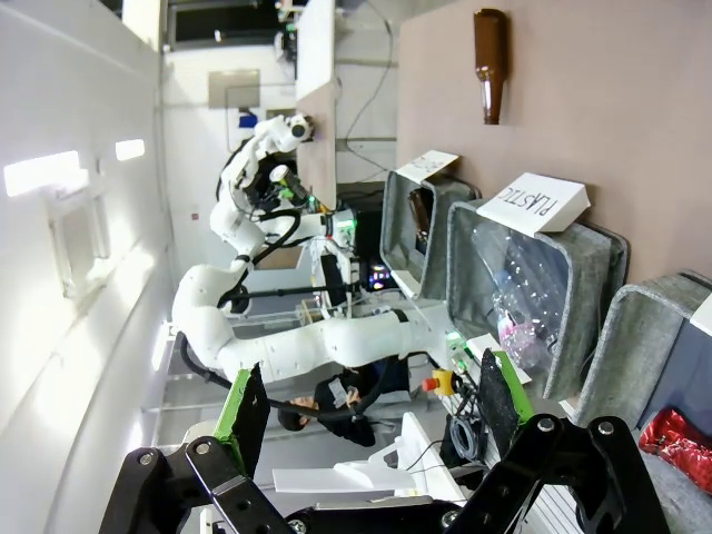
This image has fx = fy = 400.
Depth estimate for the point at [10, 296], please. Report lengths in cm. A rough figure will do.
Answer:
159 cm
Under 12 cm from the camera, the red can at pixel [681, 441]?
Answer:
no
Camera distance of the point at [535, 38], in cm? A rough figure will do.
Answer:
48 cm
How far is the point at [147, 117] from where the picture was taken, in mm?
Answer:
4521 mm
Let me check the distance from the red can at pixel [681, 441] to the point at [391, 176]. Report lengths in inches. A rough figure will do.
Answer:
31 in
